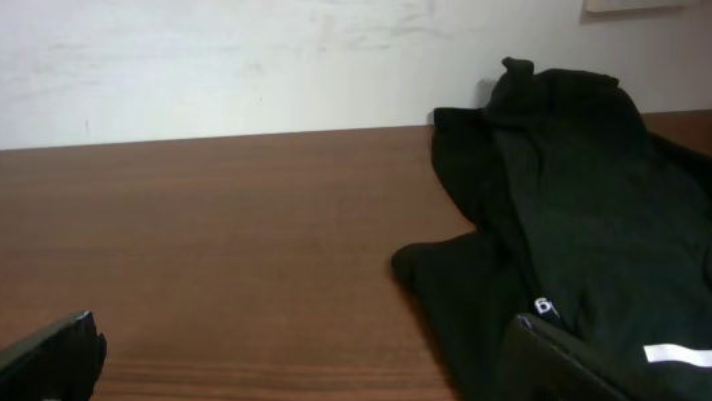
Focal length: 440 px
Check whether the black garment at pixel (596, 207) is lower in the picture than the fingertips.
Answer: no
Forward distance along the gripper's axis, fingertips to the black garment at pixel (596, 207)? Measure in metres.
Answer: 0.263 m
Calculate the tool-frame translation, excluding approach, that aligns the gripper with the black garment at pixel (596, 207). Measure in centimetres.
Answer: right 25.9 cm, down 11.2 cm
